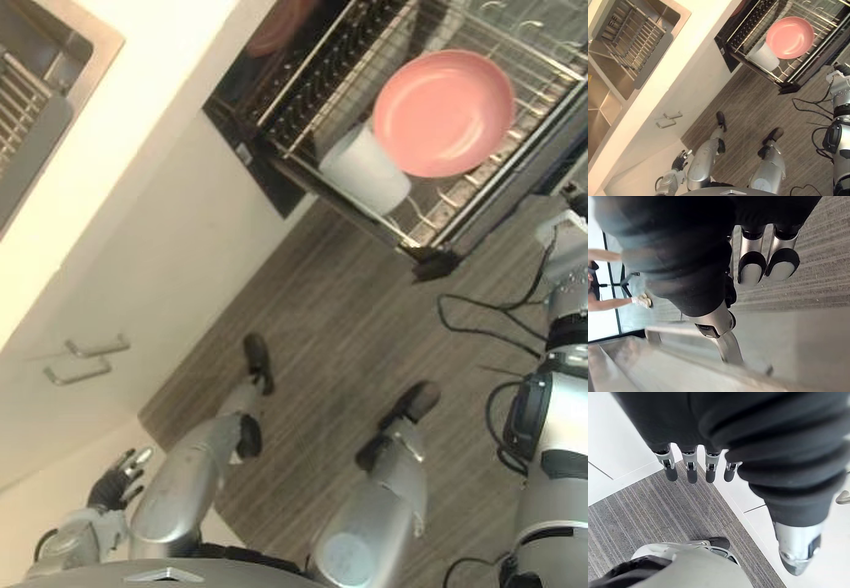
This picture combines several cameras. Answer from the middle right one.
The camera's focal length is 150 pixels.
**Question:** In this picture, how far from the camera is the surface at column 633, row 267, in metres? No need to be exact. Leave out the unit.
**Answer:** 0.06

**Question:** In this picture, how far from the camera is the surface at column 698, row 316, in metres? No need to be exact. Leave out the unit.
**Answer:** 0.09

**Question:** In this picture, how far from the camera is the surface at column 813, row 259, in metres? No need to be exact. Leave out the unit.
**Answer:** 0.56

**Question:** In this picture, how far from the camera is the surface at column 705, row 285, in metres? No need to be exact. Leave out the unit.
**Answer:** 0.07

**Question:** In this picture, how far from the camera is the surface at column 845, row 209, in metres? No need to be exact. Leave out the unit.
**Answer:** 0.49

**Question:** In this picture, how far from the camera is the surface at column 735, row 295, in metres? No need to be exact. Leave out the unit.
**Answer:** 0.14

